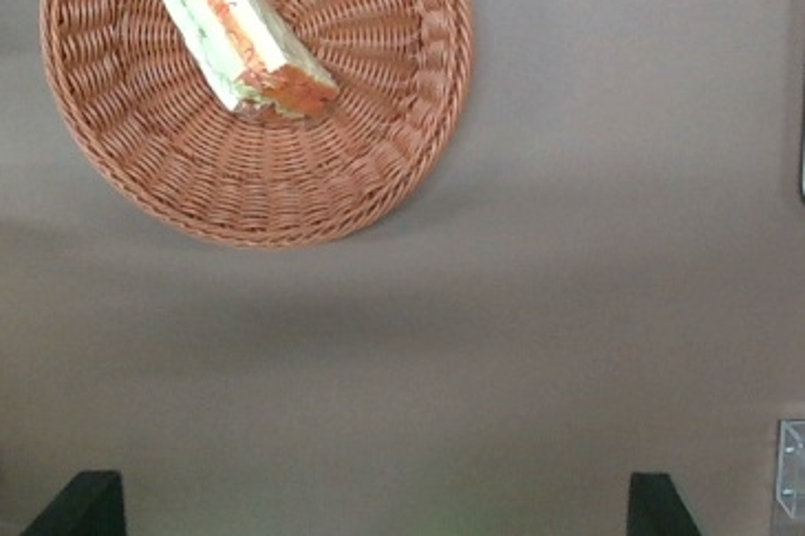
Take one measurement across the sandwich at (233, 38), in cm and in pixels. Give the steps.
Actual size ≈ 5.8 cm
Edges: (202, 66), (270, 7)
Size in pixels = √((270 − 202)² + (66 − 7)²) = 90 px
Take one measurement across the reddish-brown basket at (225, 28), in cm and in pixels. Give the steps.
Actual size ≈ 28.8 cm
Edges: (43, 28), (470, 28)
Size in pixels = 470 − 43 = 427 px
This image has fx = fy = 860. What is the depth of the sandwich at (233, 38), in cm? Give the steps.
Depth = focal length × actual size ÷ size in pixels = 860 × 5.8 ÷ 90 = 55.4 cm
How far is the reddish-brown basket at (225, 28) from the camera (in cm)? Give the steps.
Depth = focal length × actual size ÷ size in pixels = 860 × 28.8 ÷ 427 = 58.0 cm
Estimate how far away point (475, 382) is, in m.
0.714
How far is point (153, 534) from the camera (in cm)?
74.2
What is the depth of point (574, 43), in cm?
64.3
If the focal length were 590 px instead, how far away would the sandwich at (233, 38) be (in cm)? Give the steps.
Depth = focal length × actual size ÷ size in pixels = 590 × 5.8 ÷ 90 = 38.0 cm
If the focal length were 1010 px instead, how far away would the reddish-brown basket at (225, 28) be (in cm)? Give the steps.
Depth = focal length × actual size ÷ size in pixels = 1010 × 28.8 ÷ 427 = 68.1 cm
